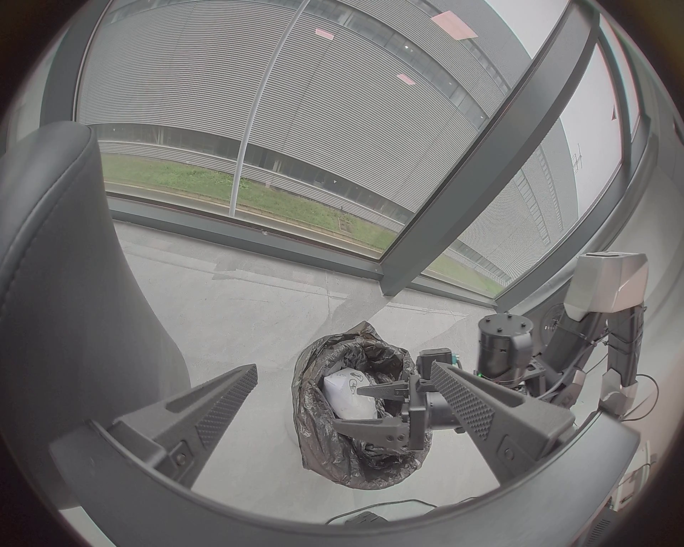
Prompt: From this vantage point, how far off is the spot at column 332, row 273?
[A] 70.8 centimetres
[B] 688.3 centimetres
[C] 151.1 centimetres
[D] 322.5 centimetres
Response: A

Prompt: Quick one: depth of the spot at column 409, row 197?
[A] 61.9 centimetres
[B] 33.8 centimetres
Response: A

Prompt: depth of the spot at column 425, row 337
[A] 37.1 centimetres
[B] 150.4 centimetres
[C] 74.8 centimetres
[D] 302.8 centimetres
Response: C

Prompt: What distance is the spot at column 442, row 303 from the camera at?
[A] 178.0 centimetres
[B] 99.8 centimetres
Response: B

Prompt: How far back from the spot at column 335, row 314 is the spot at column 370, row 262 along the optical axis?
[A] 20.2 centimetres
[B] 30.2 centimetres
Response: A

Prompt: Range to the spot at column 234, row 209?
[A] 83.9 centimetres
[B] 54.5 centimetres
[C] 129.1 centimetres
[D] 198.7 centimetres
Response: B

